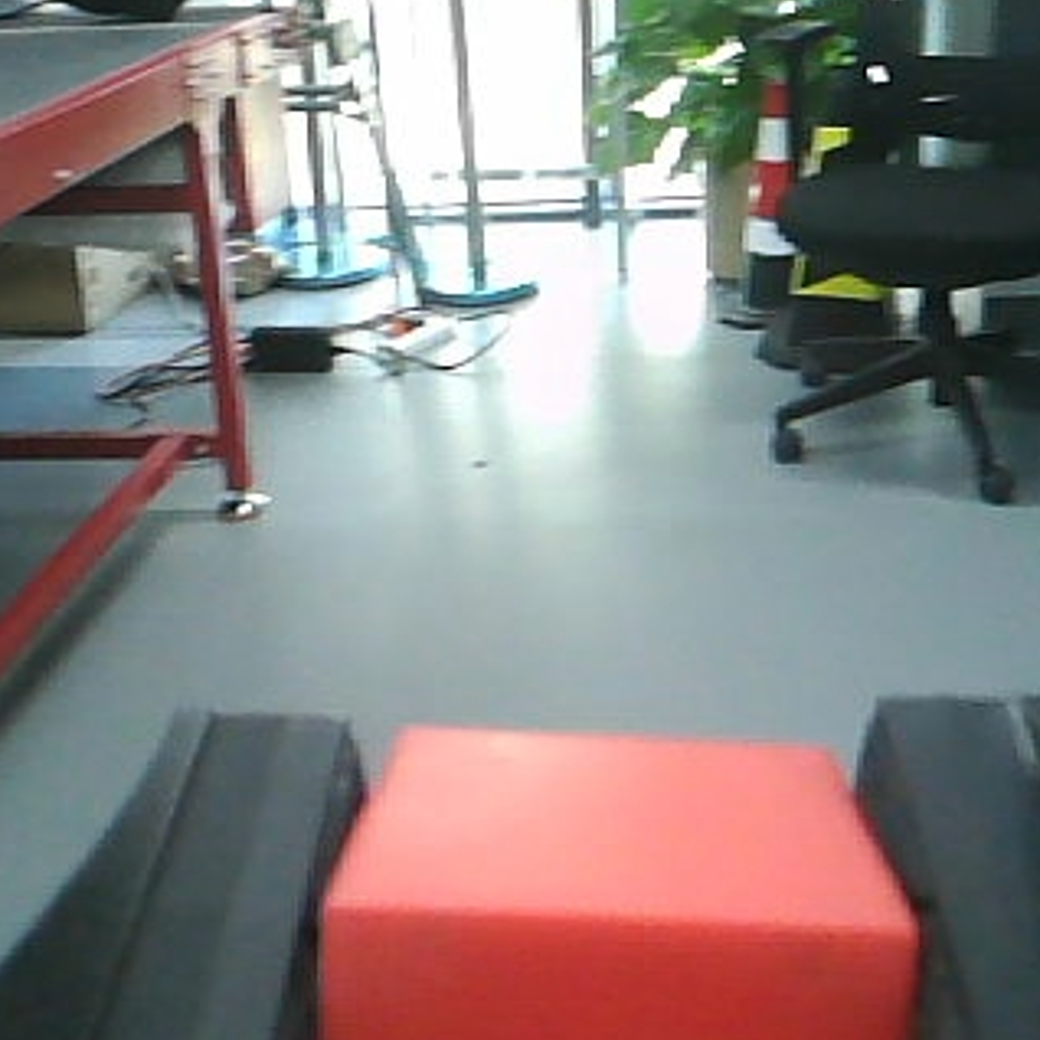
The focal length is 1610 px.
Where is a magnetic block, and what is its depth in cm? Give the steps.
Position in the image: (626, 956)
Edge pixels: (322, 969), (914, 969)
Size in pixels = 914 - 322 = 592 px
Actual size ≈ 3.1 cm
Depth = focal length * actual size / size in pixels = 1610 * 3.1 / 592 = 8.4 cm
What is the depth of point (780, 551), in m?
2.379
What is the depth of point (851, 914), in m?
0.085
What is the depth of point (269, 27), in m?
2.744
